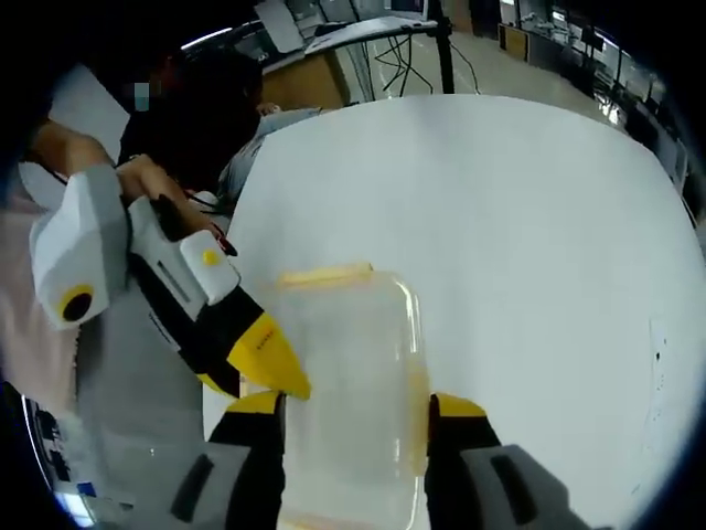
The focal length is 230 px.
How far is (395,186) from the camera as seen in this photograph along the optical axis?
0.800 feet

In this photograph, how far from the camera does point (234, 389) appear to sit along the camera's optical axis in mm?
132

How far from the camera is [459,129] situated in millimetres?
258

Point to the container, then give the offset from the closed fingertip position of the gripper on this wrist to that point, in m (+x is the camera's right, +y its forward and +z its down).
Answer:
(351, 375), offset (-0.013, 0.057, 0.024)

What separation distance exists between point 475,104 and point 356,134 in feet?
0.752

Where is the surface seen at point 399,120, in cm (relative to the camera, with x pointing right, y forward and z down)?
(7.2, 29.3, -25.1)

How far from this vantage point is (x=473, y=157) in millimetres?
233

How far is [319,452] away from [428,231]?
0.230 metres

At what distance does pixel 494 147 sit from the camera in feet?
0.760

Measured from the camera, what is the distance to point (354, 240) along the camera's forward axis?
0.232 meters

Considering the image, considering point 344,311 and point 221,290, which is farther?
point 344,311

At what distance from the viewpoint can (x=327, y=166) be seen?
288 millimetres

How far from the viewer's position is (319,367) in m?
0.193

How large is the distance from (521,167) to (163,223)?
1.137ft

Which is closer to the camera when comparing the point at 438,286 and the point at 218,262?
the point at 218,262

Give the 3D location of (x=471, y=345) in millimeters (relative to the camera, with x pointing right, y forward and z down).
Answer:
(96, 167, 51)

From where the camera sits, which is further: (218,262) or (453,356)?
(453,356)

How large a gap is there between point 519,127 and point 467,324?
333 millimetres
